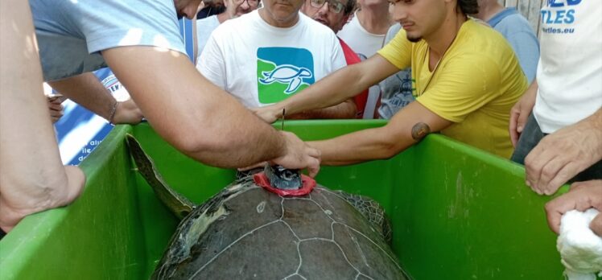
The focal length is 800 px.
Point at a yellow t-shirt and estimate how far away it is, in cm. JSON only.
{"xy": [466, 84], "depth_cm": 230.7}
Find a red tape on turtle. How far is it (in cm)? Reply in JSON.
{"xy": [282, 192], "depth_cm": 198.4}
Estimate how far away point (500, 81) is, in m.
2.345
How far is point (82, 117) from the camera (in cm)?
343.6
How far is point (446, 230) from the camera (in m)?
2.260
